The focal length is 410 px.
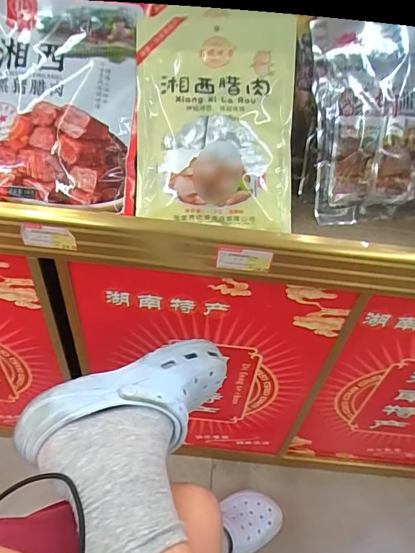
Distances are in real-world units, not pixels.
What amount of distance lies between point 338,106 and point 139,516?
1.662 feet

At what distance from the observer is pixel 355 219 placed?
0.567 m

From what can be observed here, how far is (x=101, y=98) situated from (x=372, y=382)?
2.092 feet

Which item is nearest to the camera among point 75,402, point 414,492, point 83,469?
point 83,469

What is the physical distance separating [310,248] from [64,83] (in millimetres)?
362

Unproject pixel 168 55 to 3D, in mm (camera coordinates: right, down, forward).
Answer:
(-48, -270, 502)

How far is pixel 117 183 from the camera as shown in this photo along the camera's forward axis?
526mm

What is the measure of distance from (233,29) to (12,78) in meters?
0.280

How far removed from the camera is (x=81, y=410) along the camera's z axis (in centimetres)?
43.8

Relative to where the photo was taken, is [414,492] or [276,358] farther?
[414,492]

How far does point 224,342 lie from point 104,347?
0.208 m

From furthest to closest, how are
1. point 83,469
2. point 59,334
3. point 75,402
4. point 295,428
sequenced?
point 295,428 → point 59,334 → point 75,402 → point 83,469

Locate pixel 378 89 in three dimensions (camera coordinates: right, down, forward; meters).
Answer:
(0.212, -0.231, 0.508)

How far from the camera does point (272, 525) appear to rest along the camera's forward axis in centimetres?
86.9

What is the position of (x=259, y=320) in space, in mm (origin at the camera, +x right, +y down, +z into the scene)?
(81, 67, 635)

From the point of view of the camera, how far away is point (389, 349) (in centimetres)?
66.6

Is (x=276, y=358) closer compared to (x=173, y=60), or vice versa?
(x=173, y=60)

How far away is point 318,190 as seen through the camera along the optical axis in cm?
57.0

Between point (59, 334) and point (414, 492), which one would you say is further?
point (414, 492)

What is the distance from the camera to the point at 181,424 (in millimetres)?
478

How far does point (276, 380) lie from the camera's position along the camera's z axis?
2.465 ft

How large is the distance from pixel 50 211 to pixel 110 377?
0.214 metres

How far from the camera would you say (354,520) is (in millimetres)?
954
